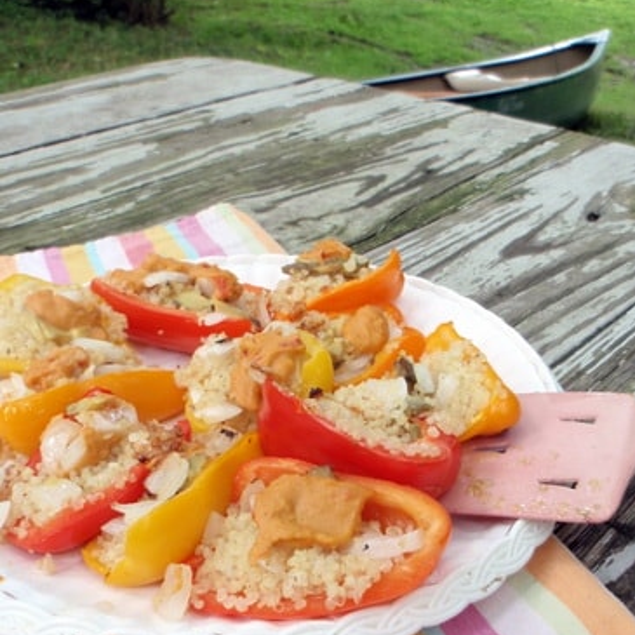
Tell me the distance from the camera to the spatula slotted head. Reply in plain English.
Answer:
Depth: 48.9 centimetres.
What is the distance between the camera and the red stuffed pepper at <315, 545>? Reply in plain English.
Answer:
It's roughly 44.4 centimetres from the lens.
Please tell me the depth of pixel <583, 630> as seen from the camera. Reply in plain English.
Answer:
44.7 centimetres.
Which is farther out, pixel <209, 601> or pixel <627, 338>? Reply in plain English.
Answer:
Pixel <627, 338> is the farther one.
